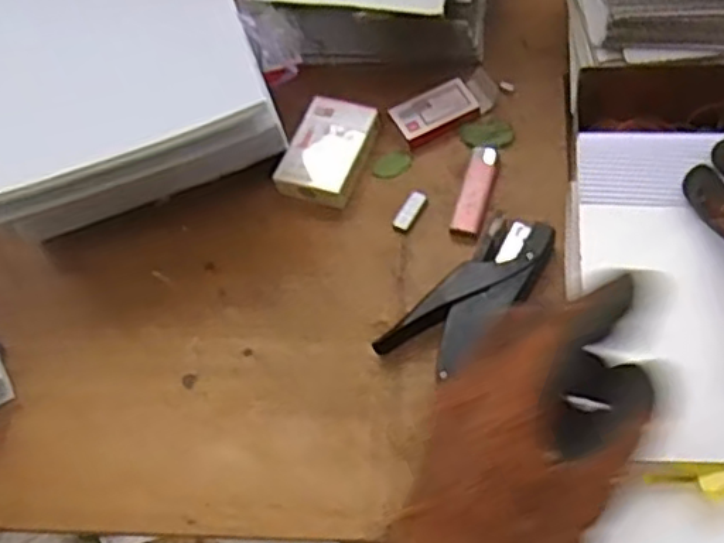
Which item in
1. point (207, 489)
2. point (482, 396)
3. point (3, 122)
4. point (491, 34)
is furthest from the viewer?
point (491, 34)

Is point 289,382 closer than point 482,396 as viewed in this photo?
No

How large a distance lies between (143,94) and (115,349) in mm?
190

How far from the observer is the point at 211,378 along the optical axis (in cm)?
59.1

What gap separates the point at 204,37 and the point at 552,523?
0.505 meters

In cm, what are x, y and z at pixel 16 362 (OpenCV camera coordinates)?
(-24.8, 6.8, 63.0)

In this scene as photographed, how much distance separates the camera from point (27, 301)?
2.160ft

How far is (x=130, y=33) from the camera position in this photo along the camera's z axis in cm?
64.8

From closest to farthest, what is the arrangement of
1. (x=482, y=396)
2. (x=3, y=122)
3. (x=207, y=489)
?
(x=482, y=396), (x=207, y=489), (x=3, y=122)

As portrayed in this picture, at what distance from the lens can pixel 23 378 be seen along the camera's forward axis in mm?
622

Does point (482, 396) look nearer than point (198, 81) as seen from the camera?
Yes

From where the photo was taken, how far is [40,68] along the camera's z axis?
2.078 feet

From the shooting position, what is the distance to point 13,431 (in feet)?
1.963

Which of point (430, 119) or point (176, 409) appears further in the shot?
point (430, 119)

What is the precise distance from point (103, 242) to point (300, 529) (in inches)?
11.45

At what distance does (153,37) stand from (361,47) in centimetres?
16.6

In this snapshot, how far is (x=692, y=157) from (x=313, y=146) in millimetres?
336

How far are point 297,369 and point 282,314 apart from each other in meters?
0.049

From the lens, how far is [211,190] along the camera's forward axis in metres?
0.672

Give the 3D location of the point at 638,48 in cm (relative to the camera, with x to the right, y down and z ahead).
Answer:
(19.7, -16.0, 54.5)

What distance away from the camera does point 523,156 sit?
63.2 cm

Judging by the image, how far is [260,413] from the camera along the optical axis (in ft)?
1.877

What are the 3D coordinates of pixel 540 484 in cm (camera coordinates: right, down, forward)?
(5.8, 6.9, 24.8)
